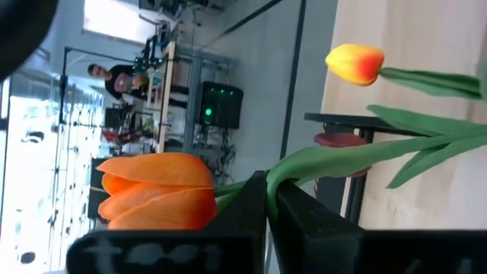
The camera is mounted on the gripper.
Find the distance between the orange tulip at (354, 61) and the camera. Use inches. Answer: Approx. 8.0 inches.
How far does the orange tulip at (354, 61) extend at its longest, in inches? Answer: Approx. 1.7 inches.
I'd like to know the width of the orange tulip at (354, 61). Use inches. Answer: Approx. 1.2 inches.
